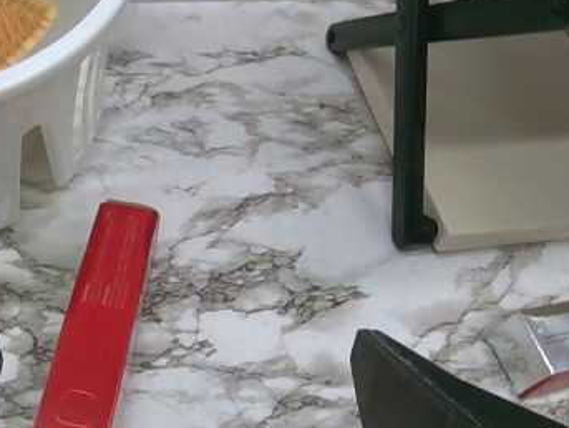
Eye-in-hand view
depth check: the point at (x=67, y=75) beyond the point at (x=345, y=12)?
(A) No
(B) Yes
A
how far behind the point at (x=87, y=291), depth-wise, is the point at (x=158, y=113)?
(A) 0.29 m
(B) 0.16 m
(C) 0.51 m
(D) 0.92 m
B
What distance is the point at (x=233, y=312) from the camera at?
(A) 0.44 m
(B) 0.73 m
A
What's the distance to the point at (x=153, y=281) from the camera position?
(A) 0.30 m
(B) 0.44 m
B
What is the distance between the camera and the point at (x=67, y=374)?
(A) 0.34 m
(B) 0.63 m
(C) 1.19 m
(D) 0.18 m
A
